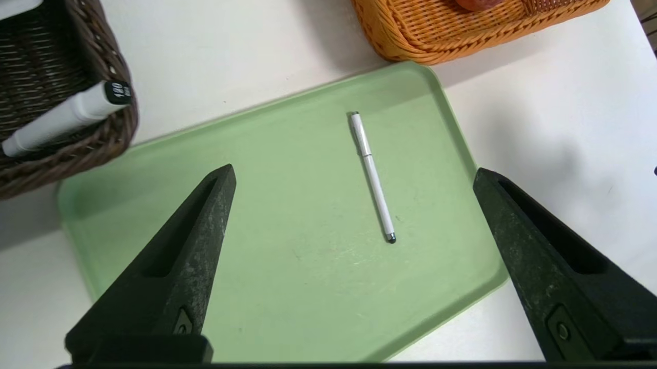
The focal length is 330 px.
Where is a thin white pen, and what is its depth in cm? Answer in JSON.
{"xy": [372, 177], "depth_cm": 33.6}
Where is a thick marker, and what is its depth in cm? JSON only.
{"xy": [61, 120], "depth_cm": 19.6}
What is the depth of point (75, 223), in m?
0.27
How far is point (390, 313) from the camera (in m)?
0.33
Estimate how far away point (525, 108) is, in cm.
41.6
